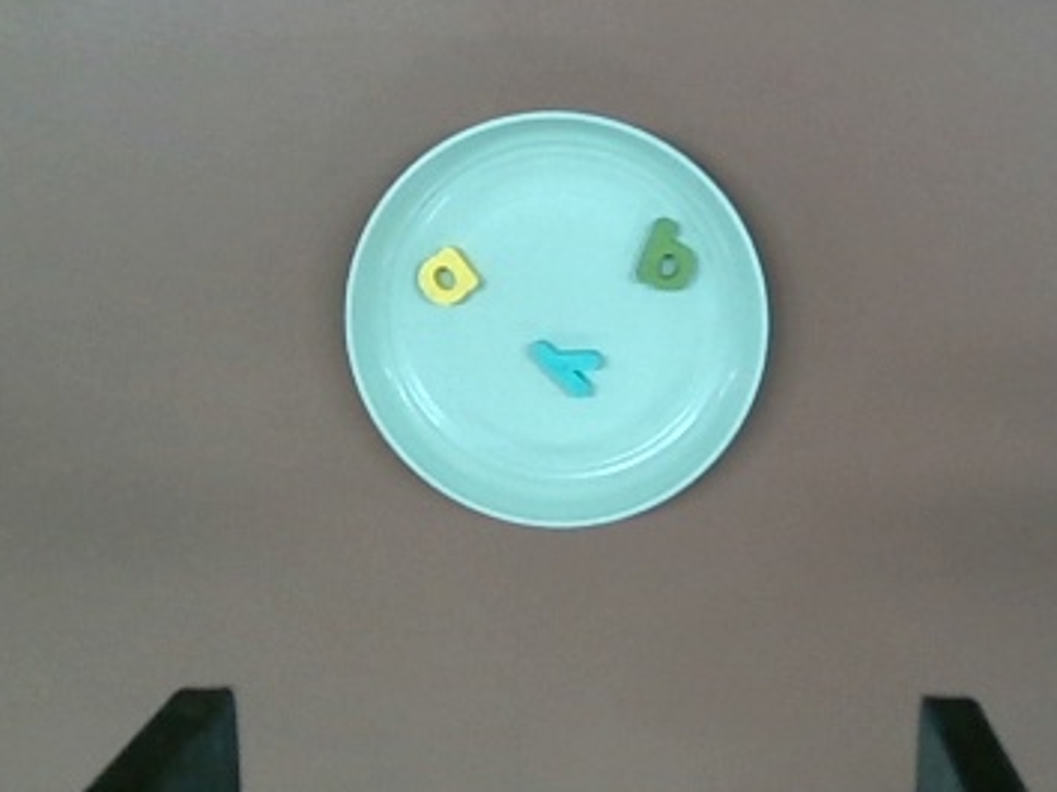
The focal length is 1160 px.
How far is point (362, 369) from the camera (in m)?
0.55
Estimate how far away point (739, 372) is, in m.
0.55
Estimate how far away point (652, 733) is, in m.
0.60
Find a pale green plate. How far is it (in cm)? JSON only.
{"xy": [568, 473], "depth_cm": 57.1}
